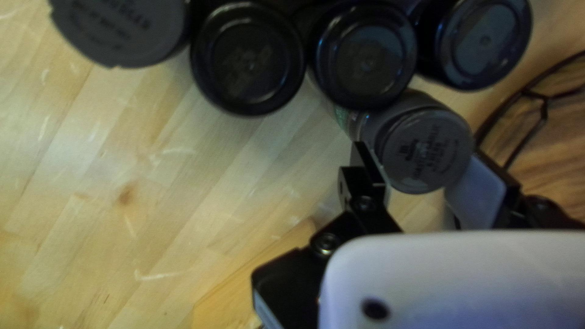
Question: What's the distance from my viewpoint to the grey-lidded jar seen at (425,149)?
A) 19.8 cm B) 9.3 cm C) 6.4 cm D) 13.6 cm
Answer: D) 13.6 cm

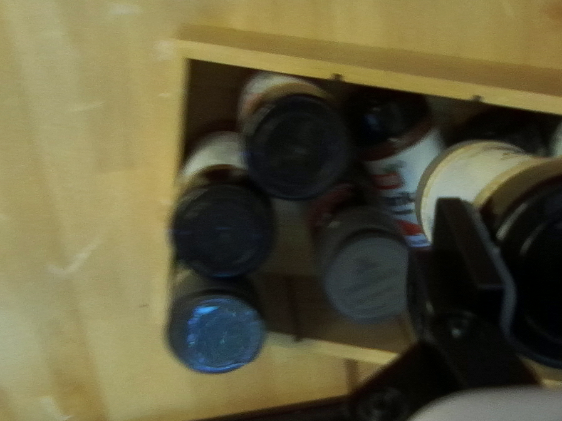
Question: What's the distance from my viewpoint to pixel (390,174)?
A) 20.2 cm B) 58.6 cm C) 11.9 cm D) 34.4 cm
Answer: D) 34.4 cm

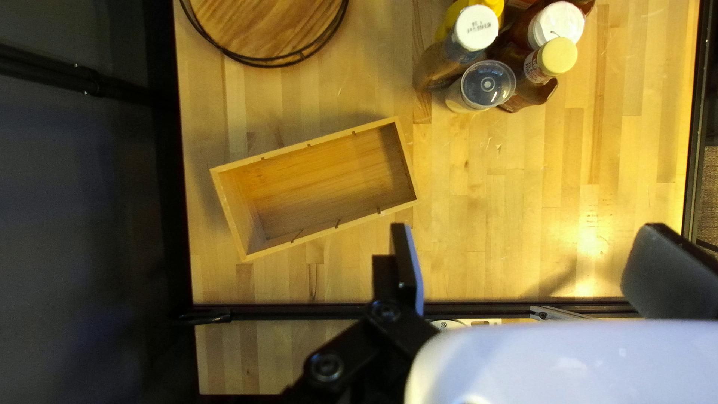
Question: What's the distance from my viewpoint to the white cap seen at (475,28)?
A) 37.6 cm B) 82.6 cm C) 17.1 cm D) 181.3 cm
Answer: A) 37.6 cm

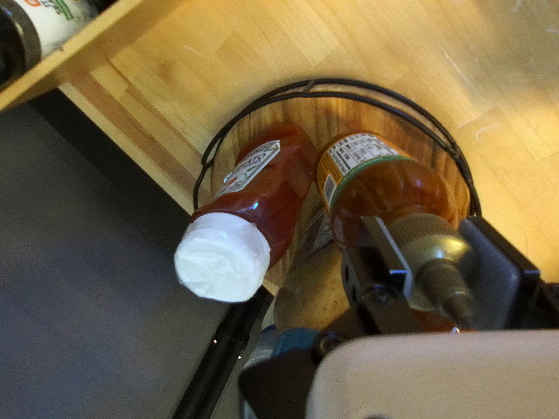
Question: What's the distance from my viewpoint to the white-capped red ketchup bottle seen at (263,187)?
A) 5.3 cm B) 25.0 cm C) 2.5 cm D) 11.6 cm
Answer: B) 25.0 cm

